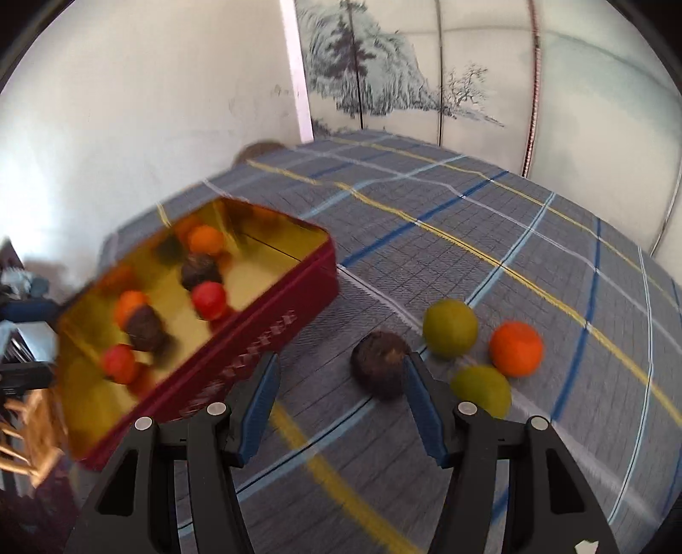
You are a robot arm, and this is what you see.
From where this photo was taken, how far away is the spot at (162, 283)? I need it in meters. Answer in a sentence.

Measured from the camera, the spot at (162, 283) is 0.238 meters away.

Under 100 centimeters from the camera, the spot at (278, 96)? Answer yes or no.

No

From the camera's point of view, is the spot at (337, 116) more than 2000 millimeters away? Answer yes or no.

No

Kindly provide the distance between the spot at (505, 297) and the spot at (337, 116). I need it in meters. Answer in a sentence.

Measured point to point, the spot at (505, 297) and the spot at (337, 116) are 1.571 meters apart.

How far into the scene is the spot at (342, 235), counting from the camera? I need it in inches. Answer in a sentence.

The spot at (342, 235) appears at a camera distance of 10.4 inches.

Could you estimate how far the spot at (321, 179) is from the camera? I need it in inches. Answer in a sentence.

In camera coordinates, the spot at (321, 179) has a depth of 15.0 inches.

